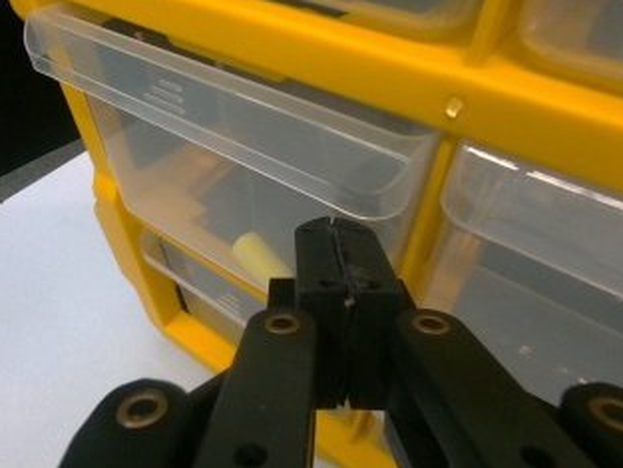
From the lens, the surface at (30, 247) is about 32 centimetres away.
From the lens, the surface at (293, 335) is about 7 centimetres away.
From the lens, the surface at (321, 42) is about 8 centimetres away.
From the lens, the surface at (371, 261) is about 9 centimetres away.
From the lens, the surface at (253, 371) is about 6 centimetres away.
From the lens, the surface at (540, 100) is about 7 centimetres away.
